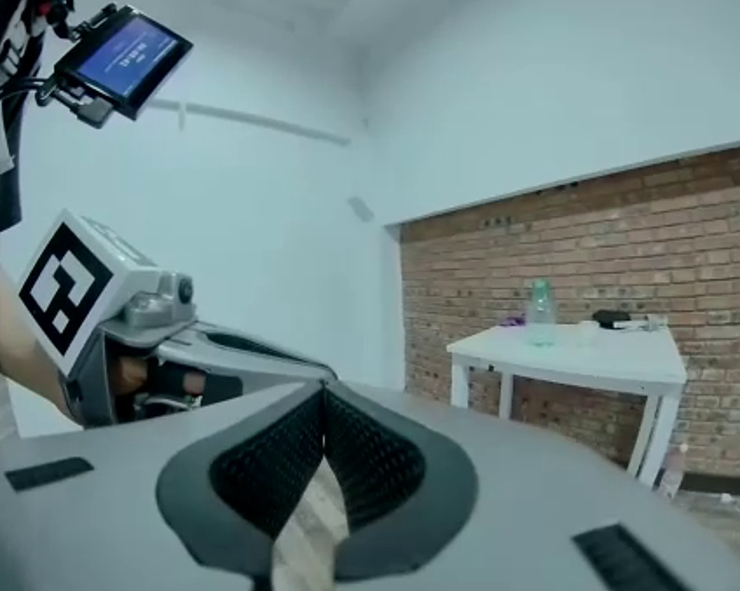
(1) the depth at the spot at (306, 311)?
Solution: approx. 178.0 centimetres
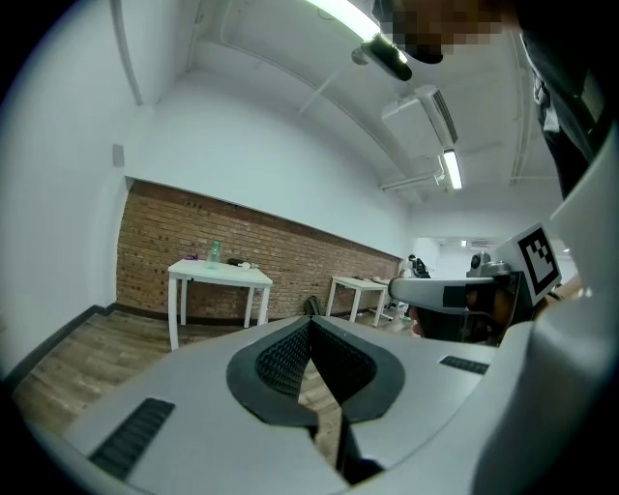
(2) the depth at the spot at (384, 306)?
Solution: approx. 341.5 centimetres
